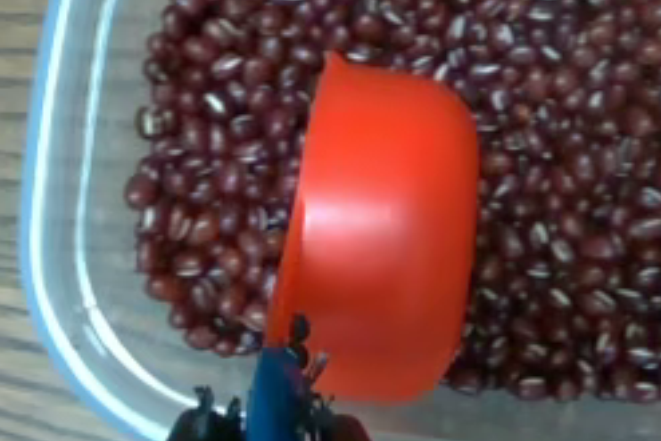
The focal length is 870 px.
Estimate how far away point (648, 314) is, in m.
0.181
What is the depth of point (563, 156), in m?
0.190
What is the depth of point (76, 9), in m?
0.156
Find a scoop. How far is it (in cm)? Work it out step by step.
Position in the image: (373, 279)
Endpoints: (349, 396), (415, 77)
Size in pixels = sqrt((415 - 349)**2 + (396 - 77)**2) = 326 px
Actual size ~ 5.6 cm
Distance = focal length * actual size / size in pixels = 870 * 5.6 / 326 = 14.9 cm
